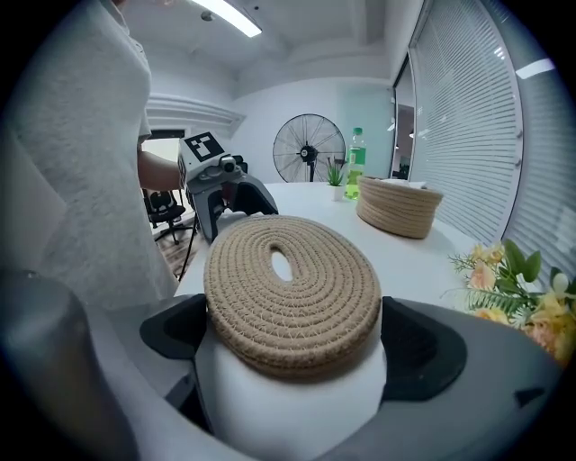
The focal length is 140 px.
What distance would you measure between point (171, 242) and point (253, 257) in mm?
2305

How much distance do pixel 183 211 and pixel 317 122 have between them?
6.650 ft

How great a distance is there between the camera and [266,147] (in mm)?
2389

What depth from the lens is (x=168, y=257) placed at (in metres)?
1.382

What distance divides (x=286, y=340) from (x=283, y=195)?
462 mm

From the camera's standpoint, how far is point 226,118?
2.222 metres

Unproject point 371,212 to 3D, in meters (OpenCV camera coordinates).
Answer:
(0.164, -0.036, 0.245)

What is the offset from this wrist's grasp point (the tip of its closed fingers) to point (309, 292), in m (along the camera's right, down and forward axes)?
(0.025, 0.000, 0.005)

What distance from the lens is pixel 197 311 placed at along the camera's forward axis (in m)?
0.076

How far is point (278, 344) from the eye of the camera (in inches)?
2.32

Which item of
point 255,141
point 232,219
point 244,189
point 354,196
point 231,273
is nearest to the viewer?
point 231,273

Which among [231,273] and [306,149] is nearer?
[231,273]

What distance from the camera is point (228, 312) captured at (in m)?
0.089

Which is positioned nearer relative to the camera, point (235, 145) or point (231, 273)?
point (231, 273)

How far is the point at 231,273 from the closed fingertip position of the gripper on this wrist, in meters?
0.045

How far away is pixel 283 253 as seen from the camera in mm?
153

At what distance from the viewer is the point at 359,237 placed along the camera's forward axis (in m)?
0.207

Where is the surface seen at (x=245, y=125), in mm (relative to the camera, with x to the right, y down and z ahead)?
(-906, -2215, 2367)

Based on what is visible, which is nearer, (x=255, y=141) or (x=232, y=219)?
(x=232, y=219)

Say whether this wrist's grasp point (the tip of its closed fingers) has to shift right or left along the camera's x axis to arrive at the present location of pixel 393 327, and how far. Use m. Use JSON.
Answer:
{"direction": "right", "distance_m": 0.073}

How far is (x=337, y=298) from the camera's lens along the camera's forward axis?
9.2 centimetres

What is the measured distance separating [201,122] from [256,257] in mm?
3238

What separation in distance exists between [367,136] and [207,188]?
241.9cm

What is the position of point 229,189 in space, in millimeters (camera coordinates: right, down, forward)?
(-114, -81, 247)

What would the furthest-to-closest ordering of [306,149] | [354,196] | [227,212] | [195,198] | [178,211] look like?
[178,211]
[306,149]
[354,196]
[227,212]
[195,198]

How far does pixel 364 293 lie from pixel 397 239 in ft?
0.552

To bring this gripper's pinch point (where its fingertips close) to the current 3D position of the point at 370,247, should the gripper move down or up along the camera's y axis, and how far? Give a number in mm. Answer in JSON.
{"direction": "up", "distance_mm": 30}
